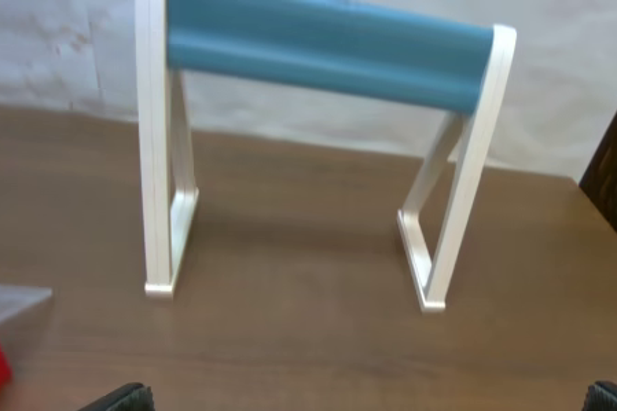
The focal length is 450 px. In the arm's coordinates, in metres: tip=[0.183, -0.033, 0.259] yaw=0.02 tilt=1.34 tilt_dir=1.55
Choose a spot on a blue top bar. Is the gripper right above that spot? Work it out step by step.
Blue top bar: pixel (330, 48)
Going straight down, the gripper lands: below the image
Gap right in the image ≈ -0.030 m
Gap up in the image ≈ 0.326 m
Image right, in the arm's axes = (cos(yaw), sin(yaw)) = (cos(0.02), sin(0.02)) = (1.000, 0.020)
Image up, in the arm's axes = (-sin(yaw), cos(yaw)) = (-0.020, 1.000)
Move = gap right × image right + gap up × image up = -0.030 × (1.000, 0.020) + 0.326 × (-0.020, 1.000) = (-0.037, 0.325) m
Target = tip + move = (0.183, -0.033) + (-0.037, 0.325) = (0.146, 0.292) m
Distance to move = √((-0.037)² + 0.325²) = 0.327 m
Lined up (within 0.02 m)? 0.327 ≥ 0.02, so no
